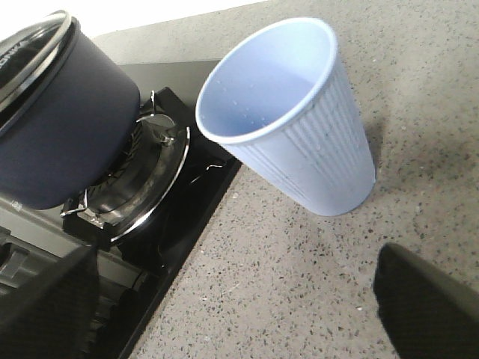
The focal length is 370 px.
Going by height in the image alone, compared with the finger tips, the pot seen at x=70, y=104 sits higher.
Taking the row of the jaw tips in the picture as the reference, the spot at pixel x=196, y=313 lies below it.
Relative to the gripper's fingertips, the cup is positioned 2.1 cm to the right, 3.1 cm up and 12.7 cm forward.
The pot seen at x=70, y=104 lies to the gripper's left.
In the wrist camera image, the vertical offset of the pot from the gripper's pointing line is 2.0 cm up.
